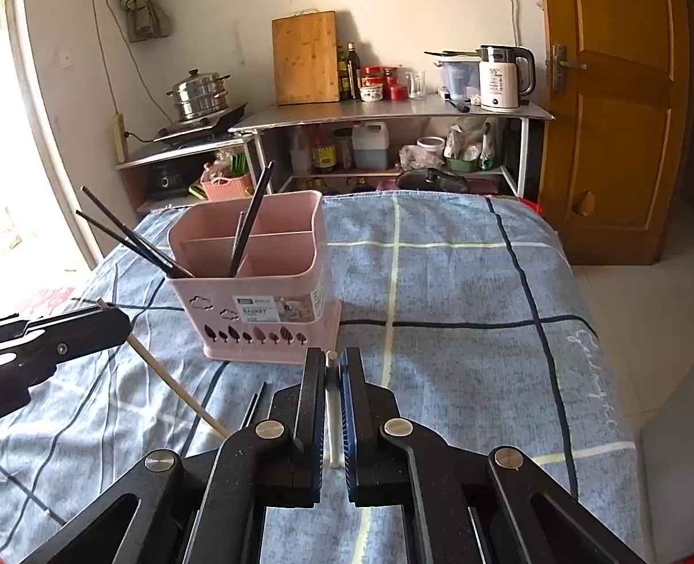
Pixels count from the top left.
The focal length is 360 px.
Measured from the camera, pixel (349,135) is 1.5 m away.
The distance between the lens and pixel (339,246) is 0.5 m.
The distance of pixel (330,145) from pixel (397,11) is about 0.7 m.
Looking through the camera, pixel (397,11) is about 1.2 m away.
Between pixel (330,145) and pixel (366,454), the one more in the foreground is pixel (366,454).
From the lens, pixel (122,220) is about 1.4 m away.
The real-world distance between pixel (349,135) and pixel (232,22) is approximately 0.8 m.
The picture puts pixel (232,22) at a depth of 1.3 m.
